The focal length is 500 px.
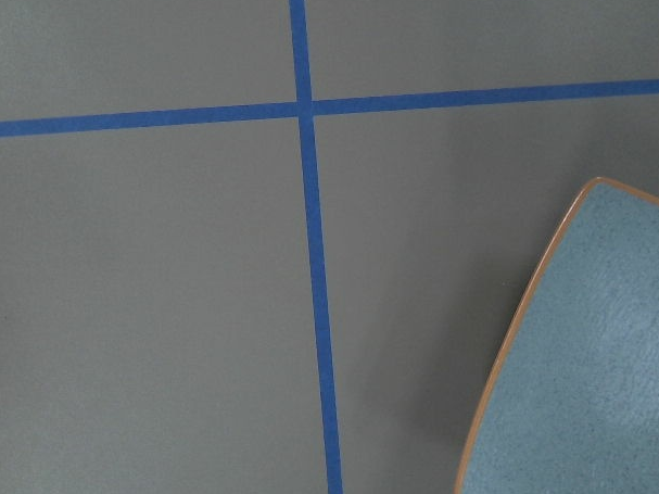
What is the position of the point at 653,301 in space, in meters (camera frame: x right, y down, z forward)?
(0.192, 0.032, 0.299)

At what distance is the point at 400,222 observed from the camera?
13.53 inches

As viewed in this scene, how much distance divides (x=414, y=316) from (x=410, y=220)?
0.066 m

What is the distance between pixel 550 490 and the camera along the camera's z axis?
296mm

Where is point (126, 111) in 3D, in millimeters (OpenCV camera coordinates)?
(-133, -89, 330)

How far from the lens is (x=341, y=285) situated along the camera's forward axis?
1.128ft

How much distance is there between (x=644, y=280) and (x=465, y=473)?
156 mm

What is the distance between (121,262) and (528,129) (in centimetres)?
28.9

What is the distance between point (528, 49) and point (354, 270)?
19.1cm

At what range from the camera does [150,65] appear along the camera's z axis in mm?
330

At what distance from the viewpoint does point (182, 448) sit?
343mm

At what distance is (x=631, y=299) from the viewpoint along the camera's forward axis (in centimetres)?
29.9

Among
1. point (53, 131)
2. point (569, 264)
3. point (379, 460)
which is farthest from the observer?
point (379, 460)

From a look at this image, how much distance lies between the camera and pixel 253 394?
344 millimetres

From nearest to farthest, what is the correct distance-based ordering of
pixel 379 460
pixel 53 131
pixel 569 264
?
pixel 569 264
pixel 53 131
pixel 379 460

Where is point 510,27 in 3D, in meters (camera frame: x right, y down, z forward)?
(0.123, -0.149, 0.341)

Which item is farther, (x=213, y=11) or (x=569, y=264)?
(x=213, y=11)

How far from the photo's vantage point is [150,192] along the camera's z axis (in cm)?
33.3

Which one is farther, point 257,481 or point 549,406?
point 257,481

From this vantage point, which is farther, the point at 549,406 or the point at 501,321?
the point at 501,321

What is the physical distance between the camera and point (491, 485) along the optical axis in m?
0.293

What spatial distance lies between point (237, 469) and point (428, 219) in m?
0.216

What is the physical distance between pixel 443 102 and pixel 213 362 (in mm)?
235
